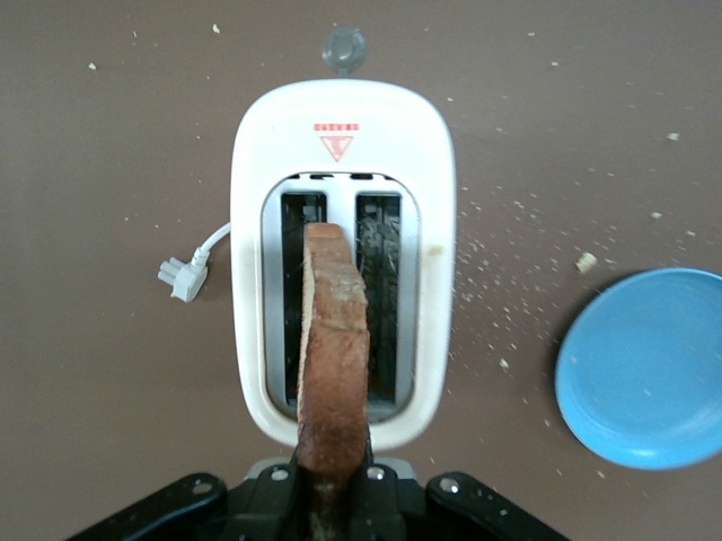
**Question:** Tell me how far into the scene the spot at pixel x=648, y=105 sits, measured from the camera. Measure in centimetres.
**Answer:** 37.8 centimetres

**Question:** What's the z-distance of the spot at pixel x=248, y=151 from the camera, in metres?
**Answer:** 0.233 metres

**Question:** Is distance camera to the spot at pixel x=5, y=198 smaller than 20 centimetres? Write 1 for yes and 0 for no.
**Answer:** 0

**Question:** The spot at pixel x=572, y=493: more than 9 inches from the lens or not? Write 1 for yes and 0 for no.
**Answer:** 1

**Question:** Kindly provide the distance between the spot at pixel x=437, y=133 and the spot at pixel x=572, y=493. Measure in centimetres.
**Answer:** 41.4 centimetres

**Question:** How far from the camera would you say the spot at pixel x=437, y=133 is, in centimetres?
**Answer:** 23.6 centimetres

